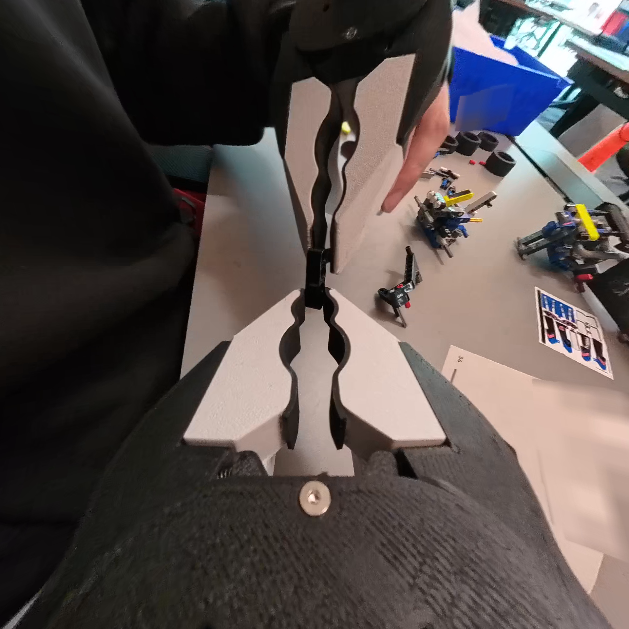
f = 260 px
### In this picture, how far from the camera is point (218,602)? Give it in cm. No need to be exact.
4 centimeters

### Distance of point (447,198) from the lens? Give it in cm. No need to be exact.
28 centimeters

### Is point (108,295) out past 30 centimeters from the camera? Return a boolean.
false

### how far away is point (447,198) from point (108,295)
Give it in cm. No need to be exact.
31 centimeters

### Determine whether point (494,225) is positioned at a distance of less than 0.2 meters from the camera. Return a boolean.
false

